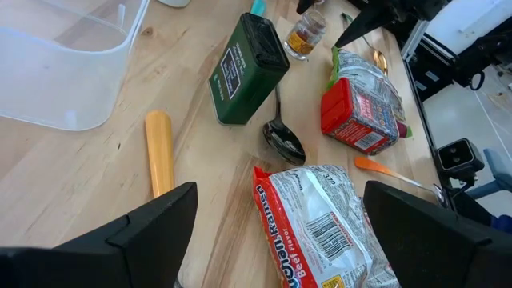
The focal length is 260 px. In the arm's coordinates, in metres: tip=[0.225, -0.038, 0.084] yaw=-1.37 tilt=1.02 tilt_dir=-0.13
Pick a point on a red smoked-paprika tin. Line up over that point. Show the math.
Red smoked-paprika tin: pixel (360, 113)
Spot straight below the gripper: (204, 244)
Offset right in the image ≈ 0.150 m
Offset up in the image ≈ 0.150 m
Image right, in the arm's axes = (cos(yaw), sin(yaw)) = (cos(-1.37), sin(-1.37)) = (0.199, -0.980)
Image up, in the arm's axes = (-sin(yaw), cos(yaw)) = (0.980, 0.199)
Move = offset right · image right + offset up · image up = 0.150 · (0.199, -0.980) + 0.150 · (0.980, 0.199) = (0.177, -0.117) m
New position = tip + move = (0.225, -0.038) + (0.177, -0.117) = (0.402, -0.155) m
Length of the move = √(0.177² + (-0.117)²) = 0.212 m
Lined up before moving (within 0.02 m)? 0.212 ≥ 0.02, so no
